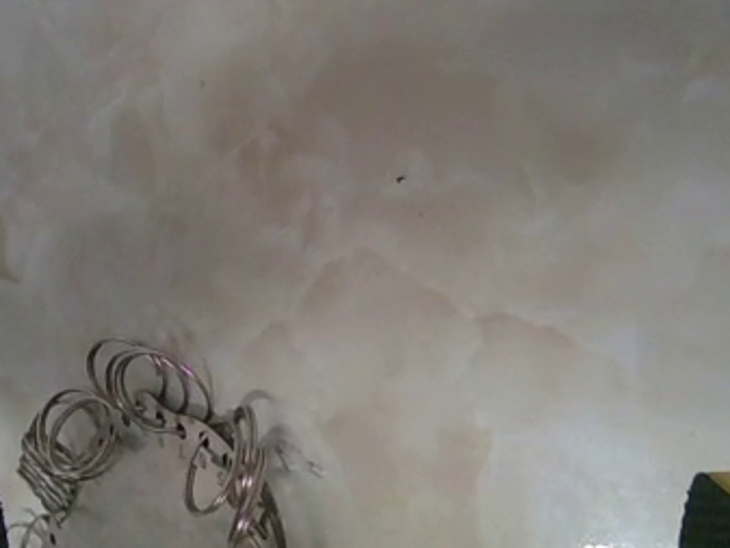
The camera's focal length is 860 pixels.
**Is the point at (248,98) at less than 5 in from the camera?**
No.

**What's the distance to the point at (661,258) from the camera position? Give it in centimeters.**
12.6 cm.

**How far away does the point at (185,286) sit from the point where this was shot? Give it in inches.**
8.4 in.

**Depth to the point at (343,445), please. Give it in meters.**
0.182 m.

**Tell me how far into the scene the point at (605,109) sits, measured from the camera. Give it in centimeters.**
12.8 cm.

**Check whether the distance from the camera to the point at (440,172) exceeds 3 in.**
Yes.

